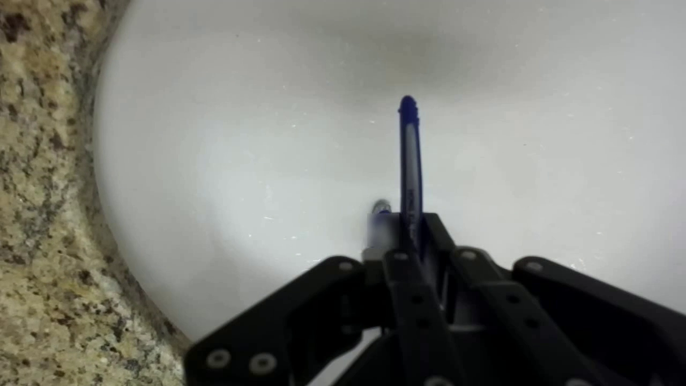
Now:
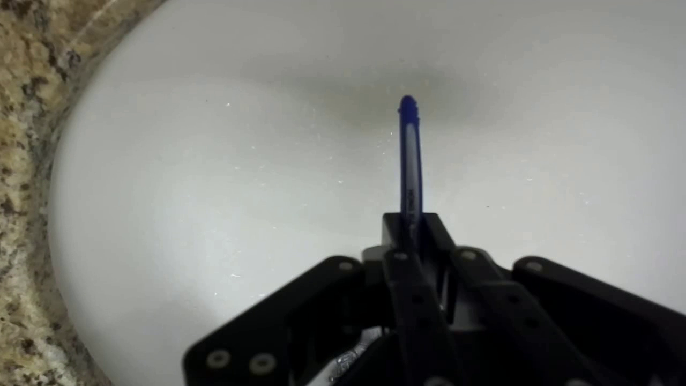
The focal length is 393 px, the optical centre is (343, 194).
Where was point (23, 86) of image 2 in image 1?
[63, 14]
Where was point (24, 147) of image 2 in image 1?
[68, 79]
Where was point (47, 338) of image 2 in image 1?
[102, 269]
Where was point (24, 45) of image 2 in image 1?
out of view
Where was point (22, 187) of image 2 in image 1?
[69, 122]
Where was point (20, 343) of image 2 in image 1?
[78, 274]
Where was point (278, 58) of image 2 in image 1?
out of view
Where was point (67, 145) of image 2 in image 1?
[108, 79]
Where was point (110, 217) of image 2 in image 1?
[153, 154]
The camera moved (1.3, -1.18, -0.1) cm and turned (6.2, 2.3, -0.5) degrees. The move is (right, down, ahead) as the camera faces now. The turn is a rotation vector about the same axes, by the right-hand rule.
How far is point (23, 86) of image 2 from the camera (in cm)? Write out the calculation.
In image 1: (63, 14)
Lens distortion: small
With the camera's turn undone = (63, 14) rotated by (-6.2, -2.3, 0.5) degrees = (53, 56)
Shift in x = 53 - 23 = 30 px
Pixels from centre = 53 - 343 = -290 px
Depth = (focal length × move right - pixels from centre × move ahead) / shift = (393 × 1.3 - (-290) × (-0.1)) / 30 = (510.9 - 29) / 30 = 481.9 / 30 = 16.1 cm
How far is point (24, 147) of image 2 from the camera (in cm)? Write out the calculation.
In image 1: (68, 79)
Lens distortion: small
With the camera's turn undone = (68, 79) rotated by (-6.2, -2.3, 0.5) degrees = (52, 119)
Shift in x = 52 - 24 = 28 px
Pixels from centre = 52 - 343 = -291 px
Depth = (focal length × move right - pixels from centre × move ahead) / shift = (393 × 1.3 - (-291) × (-0.1)) / 28 = (510.9 - 29.1) / 28 = 481.8 / 28 = 17.2 cm
